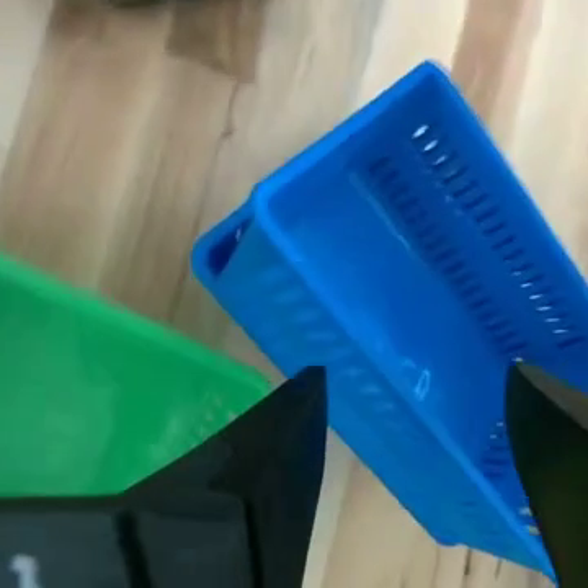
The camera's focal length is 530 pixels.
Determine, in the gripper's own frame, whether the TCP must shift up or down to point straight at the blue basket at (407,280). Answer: Down.
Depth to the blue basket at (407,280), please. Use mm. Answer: 261 millimeters.
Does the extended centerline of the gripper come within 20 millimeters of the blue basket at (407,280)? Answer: No.
